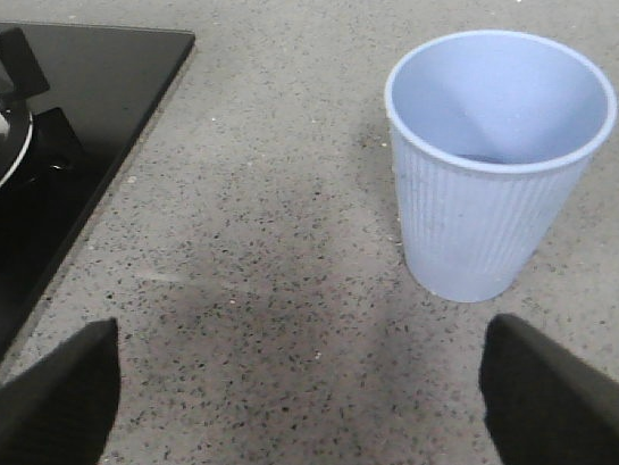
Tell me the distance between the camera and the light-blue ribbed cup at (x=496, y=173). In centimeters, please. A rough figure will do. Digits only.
18
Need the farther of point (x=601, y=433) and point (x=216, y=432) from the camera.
point (x=216, y=432)
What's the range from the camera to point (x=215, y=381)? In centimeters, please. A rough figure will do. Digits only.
26
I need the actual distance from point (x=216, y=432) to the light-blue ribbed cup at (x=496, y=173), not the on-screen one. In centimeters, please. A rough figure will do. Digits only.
16
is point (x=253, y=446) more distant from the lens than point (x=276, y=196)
no
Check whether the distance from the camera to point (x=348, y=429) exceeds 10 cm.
yes
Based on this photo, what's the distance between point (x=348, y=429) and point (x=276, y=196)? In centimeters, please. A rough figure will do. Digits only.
14
